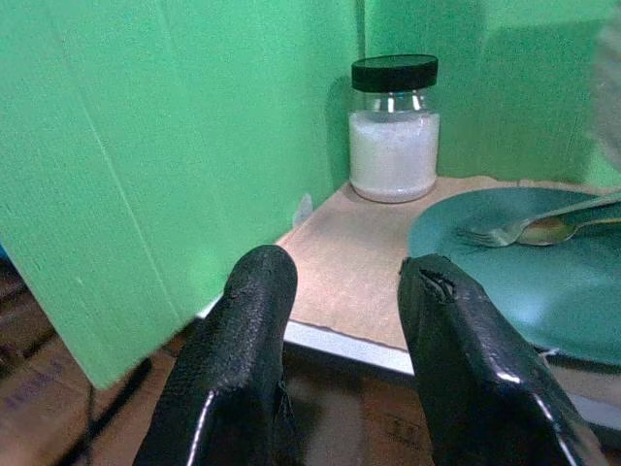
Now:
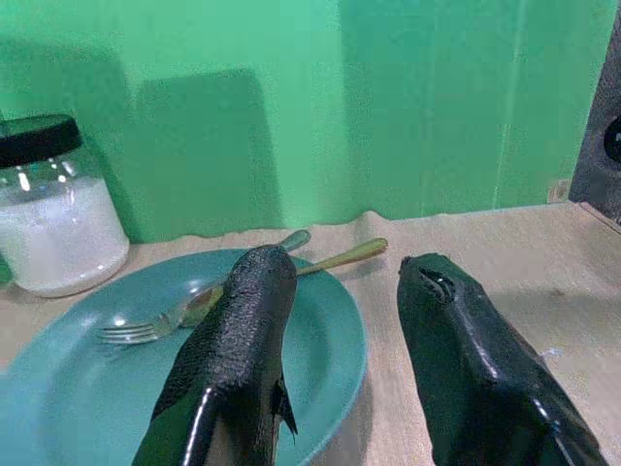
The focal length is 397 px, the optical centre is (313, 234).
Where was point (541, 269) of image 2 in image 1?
out of view
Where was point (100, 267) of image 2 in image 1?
[418, 187]
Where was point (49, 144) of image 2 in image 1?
[418, 78]
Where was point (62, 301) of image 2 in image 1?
[388, 207]
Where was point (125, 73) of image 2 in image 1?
[482, 20]
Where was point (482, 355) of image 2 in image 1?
on the gripper
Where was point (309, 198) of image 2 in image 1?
out of view
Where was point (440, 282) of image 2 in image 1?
on the gripper
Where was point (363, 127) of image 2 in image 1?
out of view
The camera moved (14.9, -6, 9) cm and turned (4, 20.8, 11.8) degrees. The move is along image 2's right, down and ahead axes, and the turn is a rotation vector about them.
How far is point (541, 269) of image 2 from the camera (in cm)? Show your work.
In image 1: out of view, so can't triangulate
Estimated depth ≈ 34.2 cm
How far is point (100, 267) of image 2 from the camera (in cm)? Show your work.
In image 1: (418, 187)
Lens distortion: small
With the camera's turn undone = (418, 187) rotated by (-4, -20.8, -11.8) degrees = (264, 211)
Shift in x = 264 - 100 = 164 px
Pixels from centre = 264 - 313 = -49 px
Depth = (focal length × move right - pixels from centre × move ahead) / shift = (397 × 14.9 - (-49) × 9) / 164 = (5915.3 - (-441)) / 164 = 6356.3 / 164 = 38.8 cm
